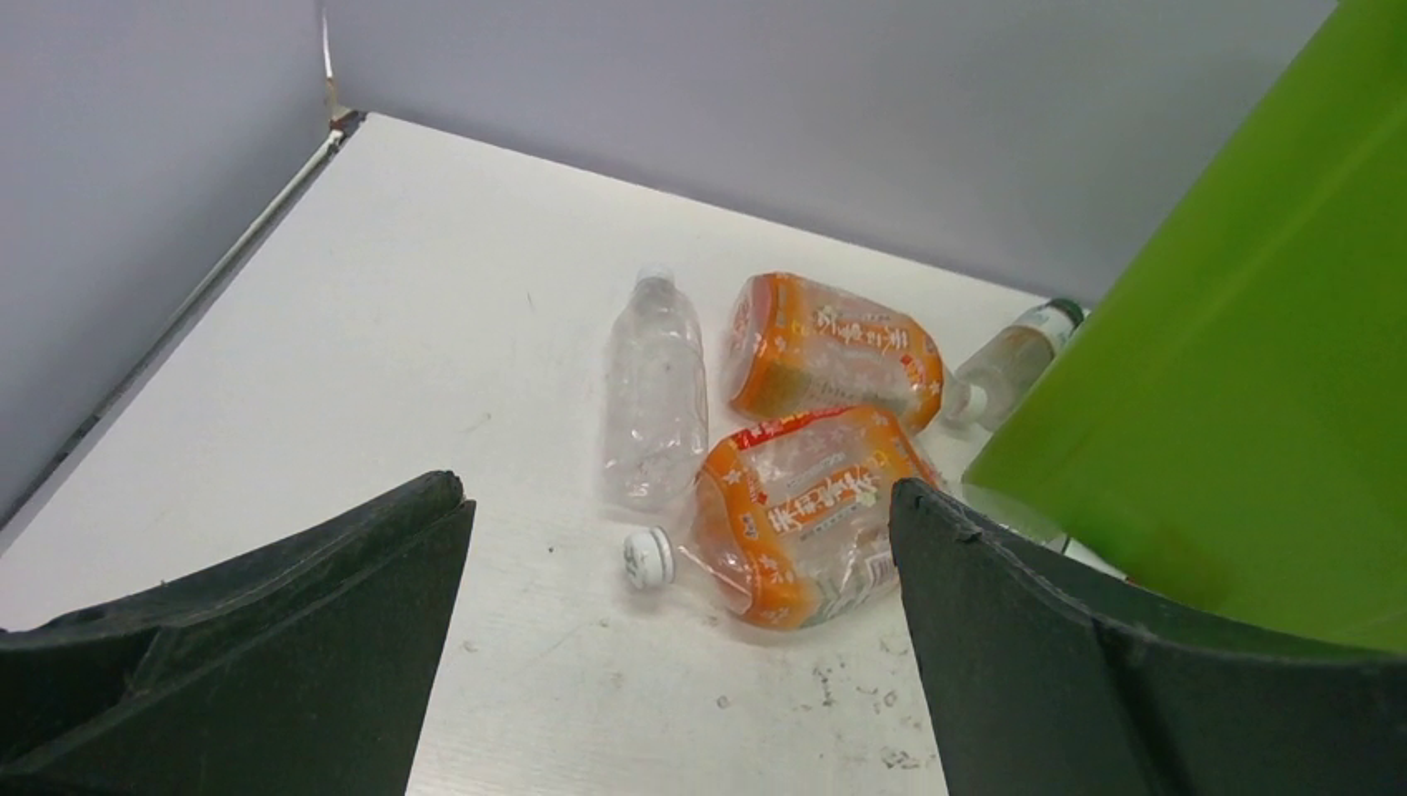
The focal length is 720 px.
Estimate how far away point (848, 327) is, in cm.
51.6
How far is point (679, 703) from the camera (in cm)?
37.8
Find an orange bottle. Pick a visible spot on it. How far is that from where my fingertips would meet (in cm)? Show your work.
Where the fingertips would meet: pixel (674, 489), depth ≈ 14.9 cm
Orange bottle: pixel (783, 539), depth ≈ 40.5 cm
Forward = object depth − fingertip depth = 40.5 − 14.9 = 25.6 cm
Right of the fingertips ≈ 5.3 cm
Down from the fingertips ≈ 5.8 cm
Straight-line distance = √(forward² + right² + down²) = √(25.6² + 5.3² + 5.8²) = 26.8 cm
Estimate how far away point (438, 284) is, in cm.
53.0
